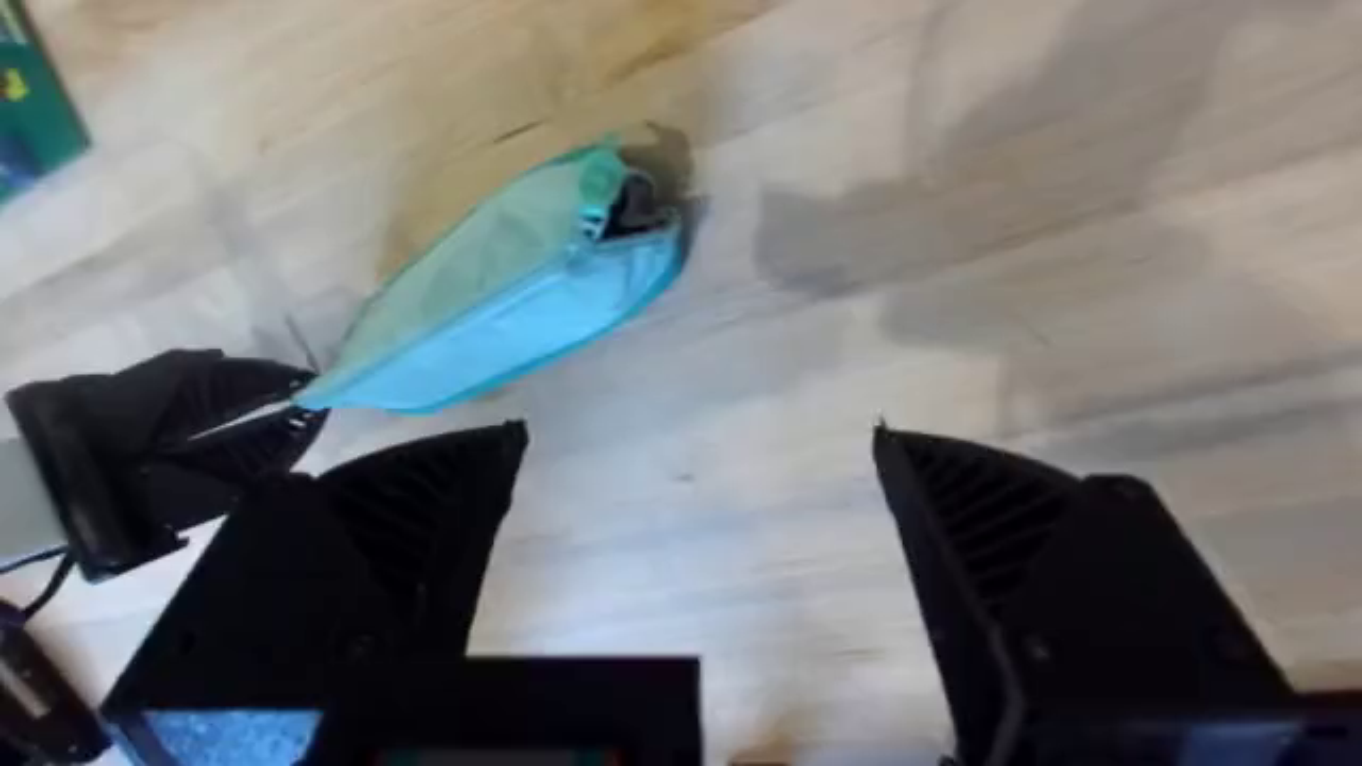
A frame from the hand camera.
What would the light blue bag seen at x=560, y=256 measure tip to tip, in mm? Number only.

187

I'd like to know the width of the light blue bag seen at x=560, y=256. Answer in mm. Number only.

78

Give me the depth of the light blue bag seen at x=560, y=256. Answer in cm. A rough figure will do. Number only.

33

